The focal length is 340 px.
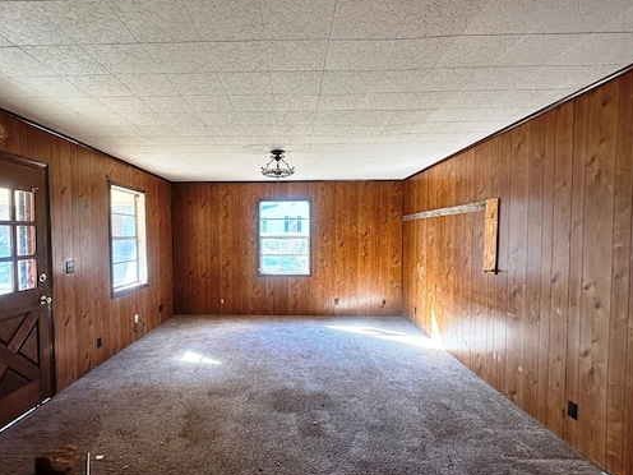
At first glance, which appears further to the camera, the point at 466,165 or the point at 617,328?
the point at 466,165

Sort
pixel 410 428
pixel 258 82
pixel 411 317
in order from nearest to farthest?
1. pixel 258 82
2. pixel 410 428
3. pixel 411 317

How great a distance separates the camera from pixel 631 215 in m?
2.11

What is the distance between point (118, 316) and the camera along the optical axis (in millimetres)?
4053

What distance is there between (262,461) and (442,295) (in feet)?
10.9

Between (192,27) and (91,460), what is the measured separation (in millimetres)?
2629

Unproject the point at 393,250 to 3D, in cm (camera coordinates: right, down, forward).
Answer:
(136, 26, 626)

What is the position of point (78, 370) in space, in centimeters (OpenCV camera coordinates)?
(-247, 138, 319)

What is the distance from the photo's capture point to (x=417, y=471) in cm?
210

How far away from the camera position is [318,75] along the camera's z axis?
6.83 feet

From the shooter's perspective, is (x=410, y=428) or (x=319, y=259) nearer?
(x=410, y=428)

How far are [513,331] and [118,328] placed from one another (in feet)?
14.4

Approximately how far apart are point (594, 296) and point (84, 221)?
4457 millimetres

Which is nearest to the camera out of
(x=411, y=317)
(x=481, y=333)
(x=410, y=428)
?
(x=410, y=428)

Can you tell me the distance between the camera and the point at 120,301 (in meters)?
4.13

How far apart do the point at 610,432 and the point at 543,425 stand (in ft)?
1.91

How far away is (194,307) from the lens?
6089 mm

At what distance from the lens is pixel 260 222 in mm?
6137

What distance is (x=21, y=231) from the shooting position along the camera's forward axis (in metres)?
2.57

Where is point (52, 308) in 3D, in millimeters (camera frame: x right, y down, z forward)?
(-2458, 661, 2866)

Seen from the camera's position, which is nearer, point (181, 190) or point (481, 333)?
point (481, 333)

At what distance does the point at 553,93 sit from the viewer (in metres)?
2.49

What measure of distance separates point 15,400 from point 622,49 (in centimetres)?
461
